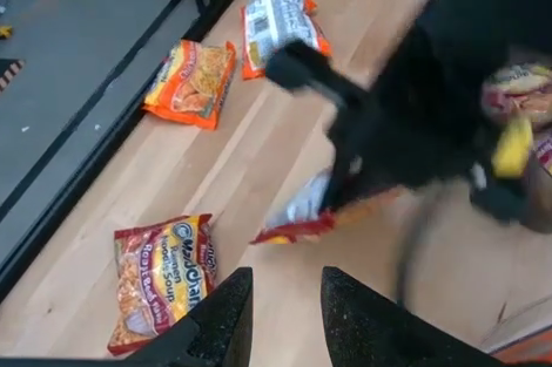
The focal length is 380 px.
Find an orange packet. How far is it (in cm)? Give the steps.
Pixel: (276, 19)
Edge pixels: (243, 42), (312, 21)
Size in the image = √((312 - 243)² + (42 - 21)²) = 72 px
Physical size ≈ 10.2 cm
Distance from the camera = focal length · physical size / size in the image = 380 · 10.2 / 72 = 53.8 cm
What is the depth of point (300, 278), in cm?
37.9
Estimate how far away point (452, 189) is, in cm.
38.9
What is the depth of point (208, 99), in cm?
50.5
